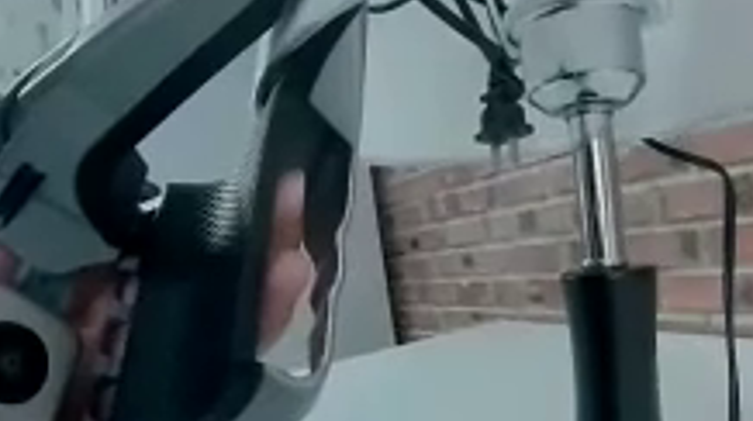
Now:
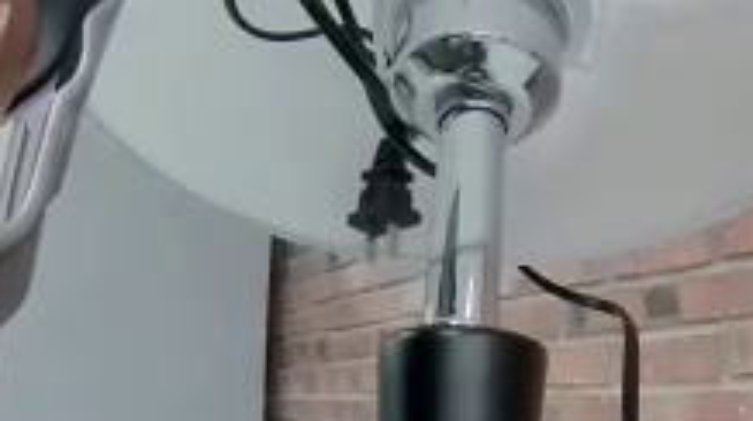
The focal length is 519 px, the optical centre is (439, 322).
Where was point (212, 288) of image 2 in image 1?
hidden
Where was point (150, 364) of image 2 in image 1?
hidden
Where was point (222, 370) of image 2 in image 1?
hidden
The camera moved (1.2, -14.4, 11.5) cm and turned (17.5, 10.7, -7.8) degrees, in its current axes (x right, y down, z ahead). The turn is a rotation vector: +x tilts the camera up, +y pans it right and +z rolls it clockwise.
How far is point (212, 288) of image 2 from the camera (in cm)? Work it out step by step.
Same point in image 1: hidden, so can't triangulate
Depth ≈ 95.7 cm
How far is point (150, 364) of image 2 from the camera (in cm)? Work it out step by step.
Same point in image 1: hidden, so can't triangulate
Depth ≈ 85.5 cm
